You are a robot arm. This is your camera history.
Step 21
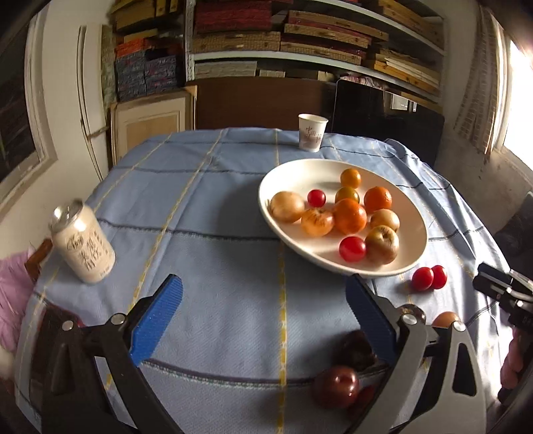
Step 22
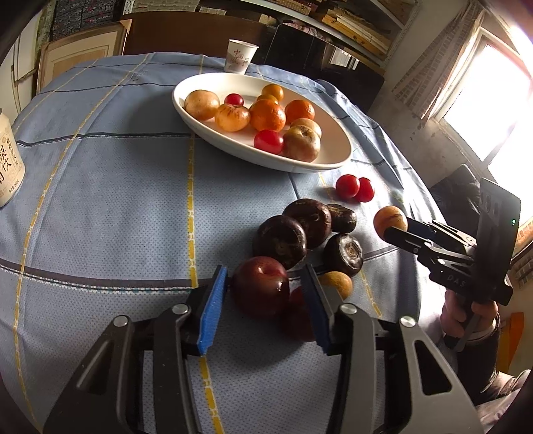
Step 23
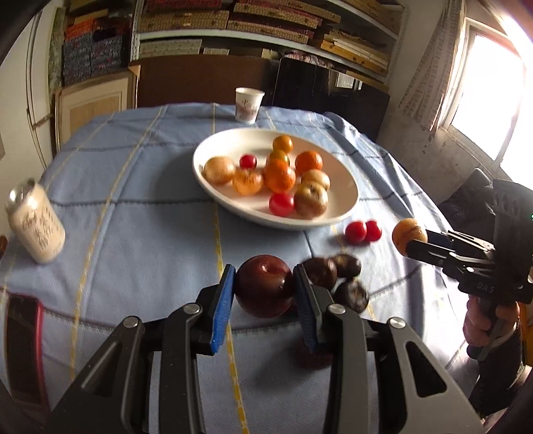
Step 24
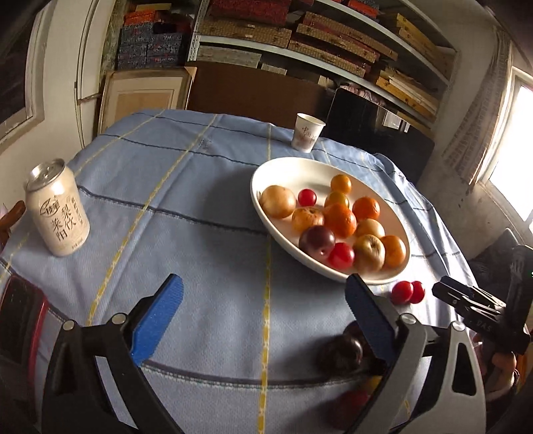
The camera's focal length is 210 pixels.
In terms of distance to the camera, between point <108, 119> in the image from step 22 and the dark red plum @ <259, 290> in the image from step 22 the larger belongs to point <108, 119> in the image from step 22.
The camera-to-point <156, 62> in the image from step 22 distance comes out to 13.0 inches.
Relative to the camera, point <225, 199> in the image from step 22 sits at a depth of 6.9 inches.
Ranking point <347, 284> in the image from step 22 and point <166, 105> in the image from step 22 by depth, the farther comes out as point <166, 105> in the image from step 22.
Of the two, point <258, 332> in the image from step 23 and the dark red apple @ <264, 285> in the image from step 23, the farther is point <258, 332> in the image from step 23.
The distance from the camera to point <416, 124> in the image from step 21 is 40.8 inches.
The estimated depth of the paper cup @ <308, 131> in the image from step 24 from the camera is 17.2 inches.
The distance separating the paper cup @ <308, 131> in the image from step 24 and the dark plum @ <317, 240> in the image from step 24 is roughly 13.1 inches.
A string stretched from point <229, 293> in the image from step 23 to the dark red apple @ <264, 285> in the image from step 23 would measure 0.8 inches.
